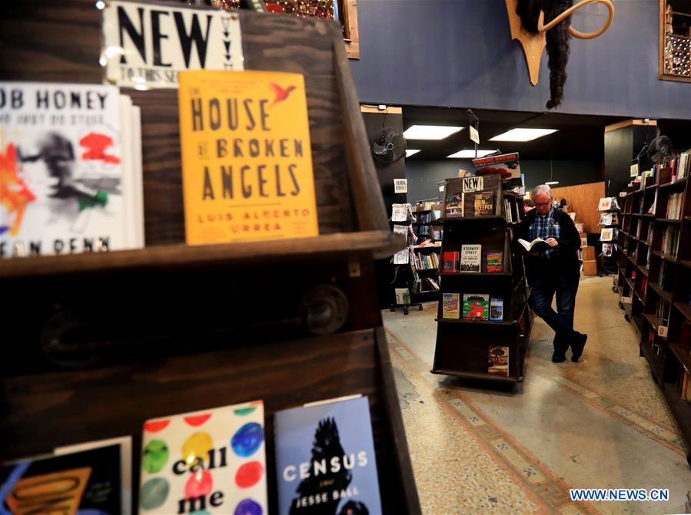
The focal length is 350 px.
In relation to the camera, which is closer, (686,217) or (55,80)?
(55,80)

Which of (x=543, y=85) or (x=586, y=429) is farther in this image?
(x=543, y=85)

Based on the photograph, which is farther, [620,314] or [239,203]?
[620,314]

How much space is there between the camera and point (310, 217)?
608 millimetres

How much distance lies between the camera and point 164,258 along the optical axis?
42 cm

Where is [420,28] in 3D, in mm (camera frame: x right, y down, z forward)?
(1018, -3127, 4820)

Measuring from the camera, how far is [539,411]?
2.58 meters

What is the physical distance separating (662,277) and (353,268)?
371cm

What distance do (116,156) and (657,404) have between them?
11.5 ft

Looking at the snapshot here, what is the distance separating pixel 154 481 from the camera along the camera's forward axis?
0.54m

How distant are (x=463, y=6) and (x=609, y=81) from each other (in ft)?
9.82

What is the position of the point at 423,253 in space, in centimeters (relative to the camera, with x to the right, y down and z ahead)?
(145, -7, 661)

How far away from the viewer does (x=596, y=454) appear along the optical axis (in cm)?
208

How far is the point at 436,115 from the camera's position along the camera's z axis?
5.34 meters

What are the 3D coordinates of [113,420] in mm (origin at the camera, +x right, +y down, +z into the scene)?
(-394, 276, 599)

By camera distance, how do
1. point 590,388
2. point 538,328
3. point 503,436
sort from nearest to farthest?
point 503,436 < point 590,388 < point 538,328

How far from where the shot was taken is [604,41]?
229 inches

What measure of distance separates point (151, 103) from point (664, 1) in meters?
9.03

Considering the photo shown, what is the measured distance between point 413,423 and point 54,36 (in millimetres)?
2646

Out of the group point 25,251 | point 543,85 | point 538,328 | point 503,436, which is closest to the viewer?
point 25,251

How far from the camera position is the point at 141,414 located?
1.99 ft

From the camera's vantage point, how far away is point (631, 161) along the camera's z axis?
6.37 metres

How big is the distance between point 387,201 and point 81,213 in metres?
4.65
